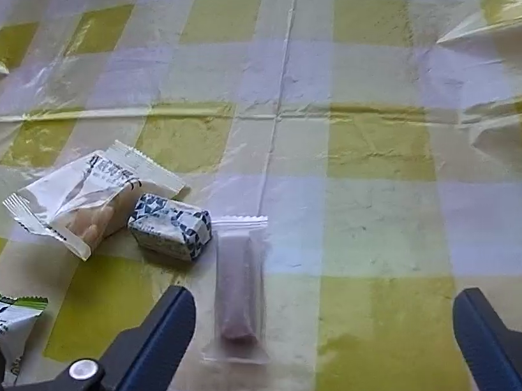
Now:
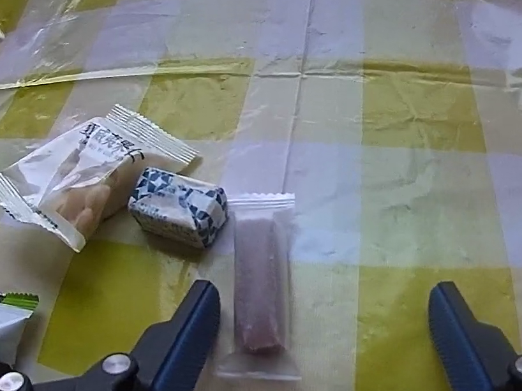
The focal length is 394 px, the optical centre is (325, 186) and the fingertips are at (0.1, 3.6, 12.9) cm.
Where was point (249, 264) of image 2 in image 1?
[229, 271]
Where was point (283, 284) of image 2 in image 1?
[257, 289]
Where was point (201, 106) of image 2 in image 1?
[190, 143]
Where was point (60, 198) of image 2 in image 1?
[68, 217]
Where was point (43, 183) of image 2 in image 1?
[53, 203]
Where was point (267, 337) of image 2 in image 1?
[241, 329]
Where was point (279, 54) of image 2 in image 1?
[258, 99]
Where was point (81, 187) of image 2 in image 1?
[87, 208]
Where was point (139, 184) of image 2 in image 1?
[137, 206]
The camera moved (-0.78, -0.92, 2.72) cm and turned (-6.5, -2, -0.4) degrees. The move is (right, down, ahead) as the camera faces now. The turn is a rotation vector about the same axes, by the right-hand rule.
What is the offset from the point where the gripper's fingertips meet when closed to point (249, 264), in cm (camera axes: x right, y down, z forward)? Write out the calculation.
Match in image 1: (229, 271)
Lens distortion: small
With the camera's turn undone = (229, 271) rotated by (6.5, 2, 0.4) degrees = (245, 224)
Shift in y = 224 - 264 = -40 px
Pixels from centre = 224 - 186 = 38 px
Depth = (focal length * move down - pixels from centre * move ahead) / shift = (394 * (-0.92) - 38 * 2.72) / (-40) = (-362.48 - 103.36) / (-40) = -465.84 / (-40) = 11.6 cm
Right of the camera = (x - centre x) * depth / focal length = (249 - 325) * 11.6 / 394 = -2.2 cm
Down from the camera = (y - centre y) * depth / focal length = (264 - 186) * 11.6 / 394 = 2.3 cm
From the fingertips = (right, down, depth) - fingertips = (-2.2, 2.3, 11.6) - (0.1, 3.6, 12.9) = (-2.3, -1.3, -1.3) cm
Is that point where the fingertips would close? maybe
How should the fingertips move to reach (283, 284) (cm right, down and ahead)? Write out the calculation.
Match in image 1: (257, 289)
Lens distortion: small
With the camera's turn undone = (257, 289) rotated by (6.5, 2, 0.4) degrees = (272, 242)
Shift in y = 242 - 284 = -42 px
Pixels from centre = 242 - 186 = 56 px
Depth = (focal length * move down - pixels from centre * move ahead) / shift = (394 * (-0.92) - 56 * 2.72) / (-42) = (-362.48 - 152.32) / (-42) = -514.8 / (-42) = 12.3 cm
Right of the camera = (x - centre x) * depth / focal length = (283 - 325) * 12.3 / 394 = -1.3 cm
Down from the camera = (y - centre y) * depth / focal length = (284 - 186) * 12.3 / 394 = 3.1 cm
From the fingertips = (right, down, depth) - fingertips = (-1.3, 3.1, 12.3) - (0.1, 3.6, 12.9) = (-1.4, -0.5, -0.6) cm
Is that point where the fingertips would close? yes
